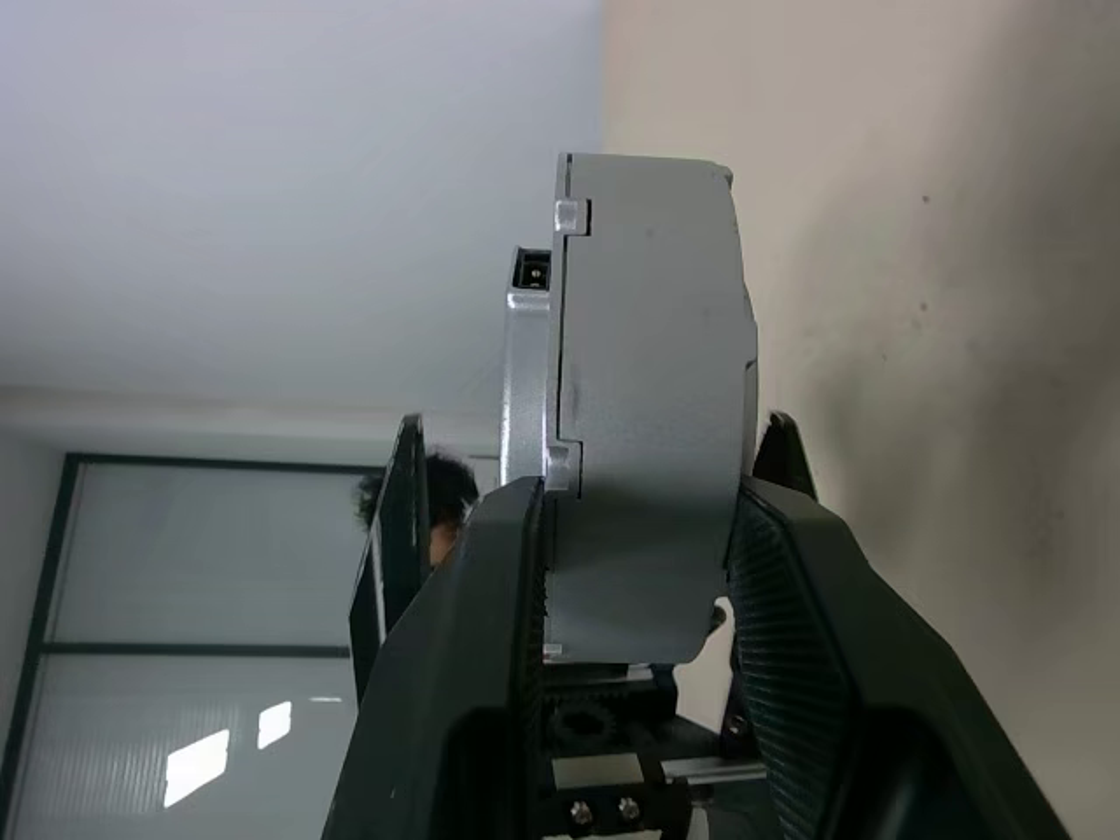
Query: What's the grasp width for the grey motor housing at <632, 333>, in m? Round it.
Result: 0.04 m
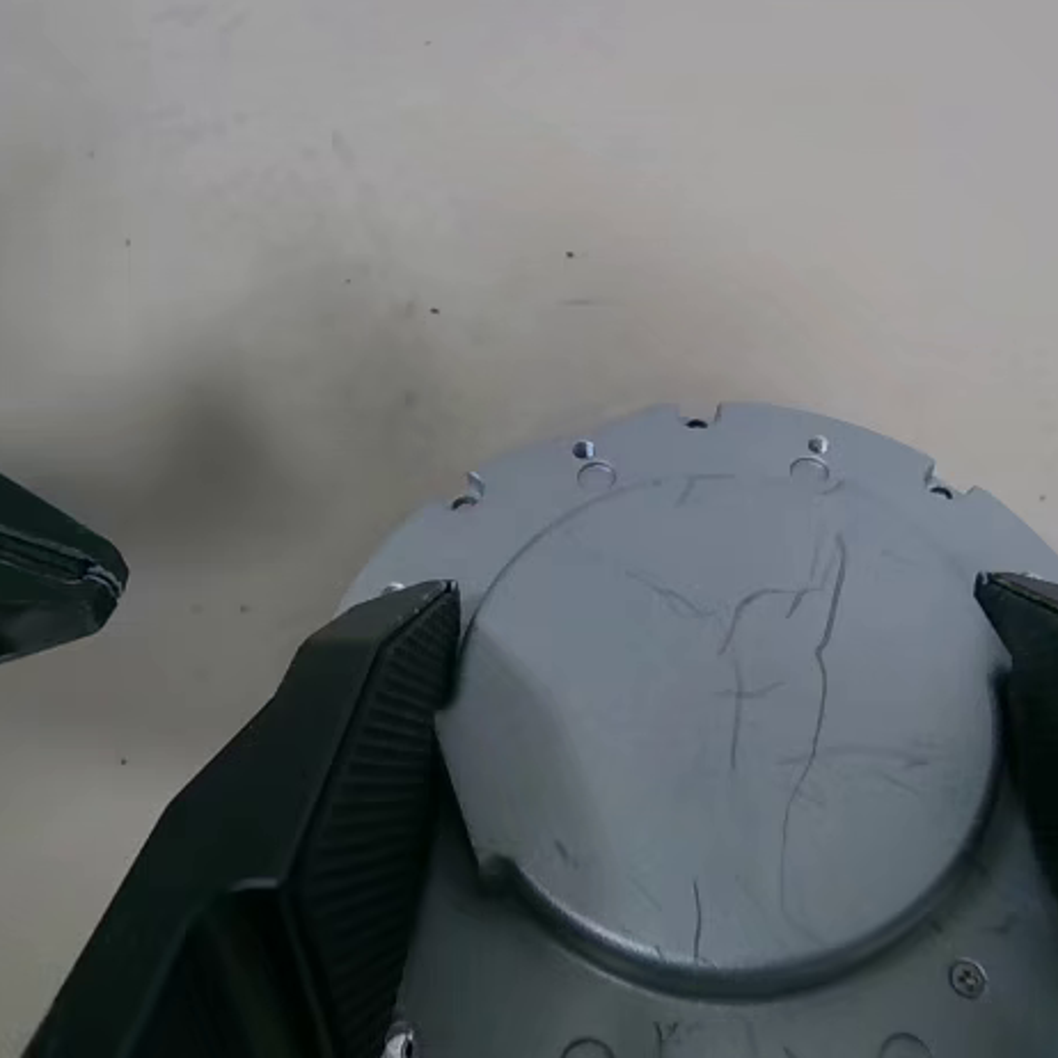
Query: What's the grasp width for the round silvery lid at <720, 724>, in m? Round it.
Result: 0.07 m
